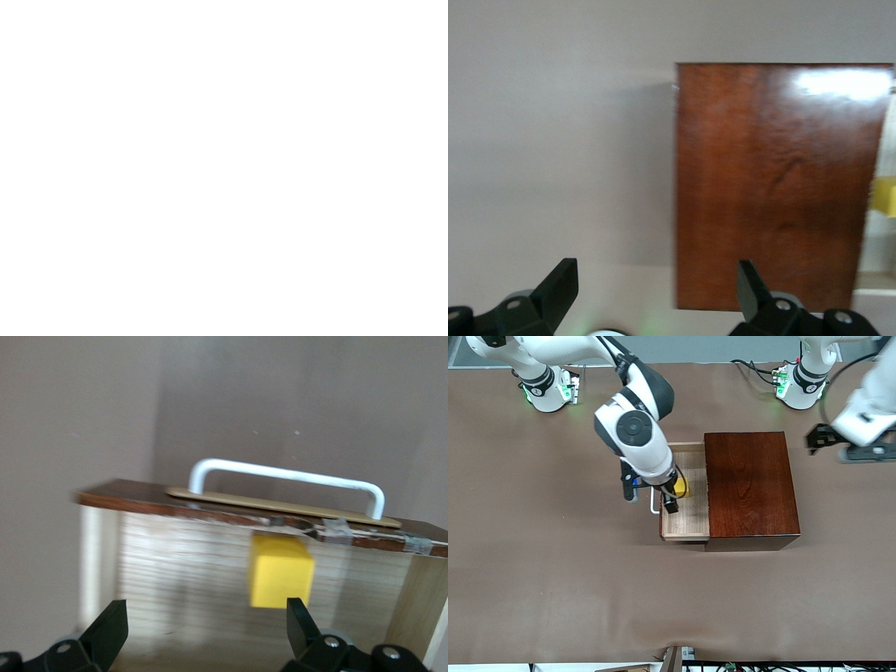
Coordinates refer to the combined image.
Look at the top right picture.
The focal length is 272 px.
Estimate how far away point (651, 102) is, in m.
0.55
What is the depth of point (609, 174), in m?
0.58
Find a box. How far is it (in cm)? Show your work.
Location: (885, 196)
Opposite edges: (883, 177), (883, 212)
Size in the image = 212 - 177 = 35 px
Real size: about 5.5 cm
Depth = focal length * real size / size in the image = 272 * 5.5 / 35 = 42.7 cm
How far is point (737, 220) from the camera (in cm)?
36.3
